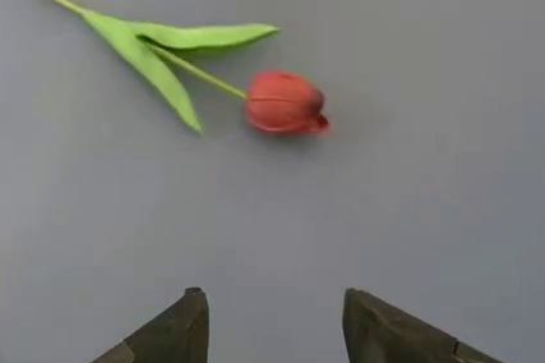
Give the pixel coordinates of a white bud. Not visible
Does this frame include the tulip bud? Yes
